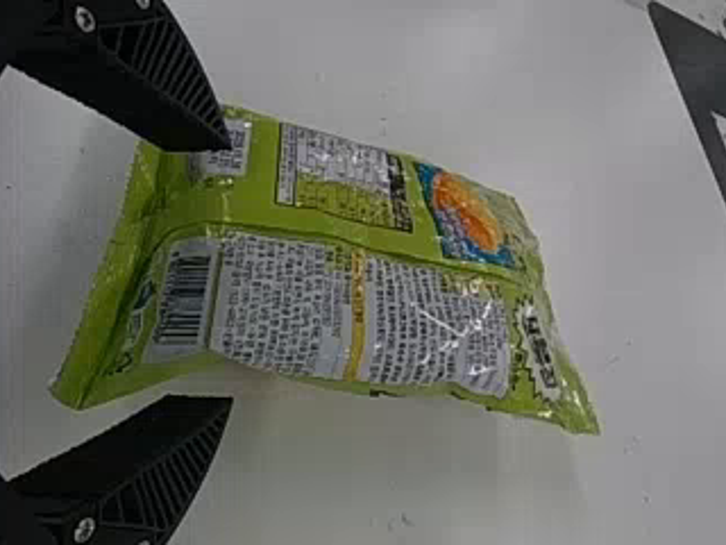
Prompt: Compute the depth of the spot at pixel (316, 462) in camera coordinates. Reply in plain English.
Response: I'd estimate 0.23 metres.

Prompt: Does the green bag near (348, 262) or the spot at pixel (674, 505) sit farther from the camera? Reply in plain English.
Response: Farther: the spot at pixel (674, 505)

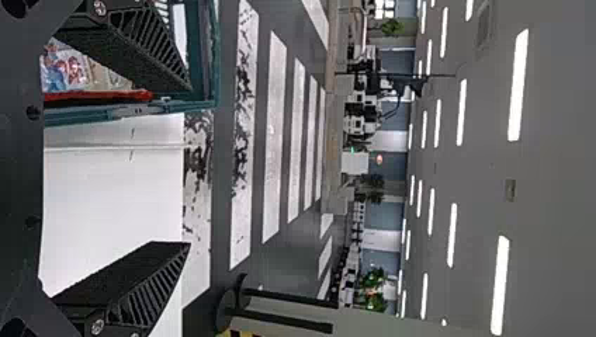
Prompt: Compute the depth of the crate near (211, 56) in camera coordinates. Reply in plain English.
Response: I'd estimate 0.42 metres.

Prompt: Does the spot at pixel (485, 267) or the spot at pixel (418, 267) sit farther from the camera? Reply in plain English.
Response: Farther: the spot at pixel (418, 267)

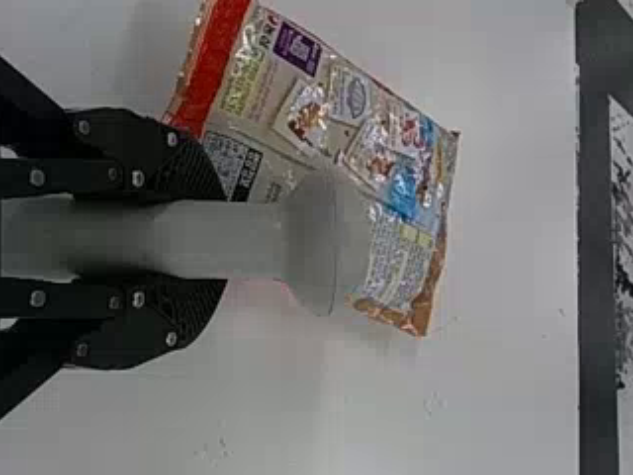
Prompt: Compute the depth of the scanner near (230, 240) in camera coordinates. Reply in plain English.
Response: I'd estimate 0.19 metres.

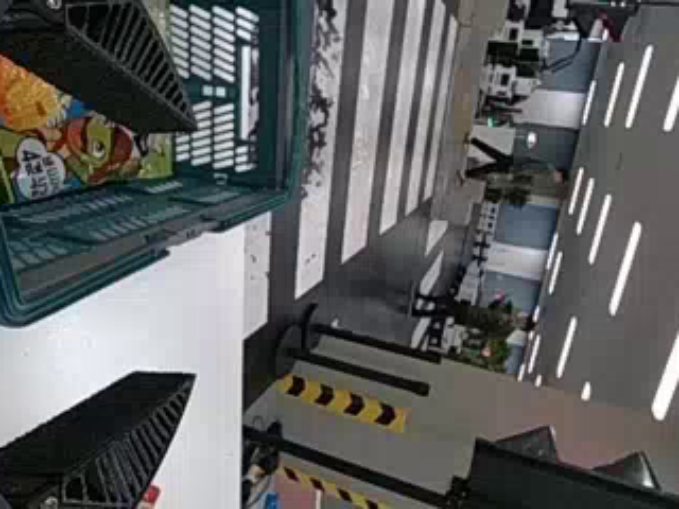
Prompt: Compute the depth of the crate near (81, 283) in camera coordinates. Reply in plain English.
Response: I'd estimate 0.25 metres.

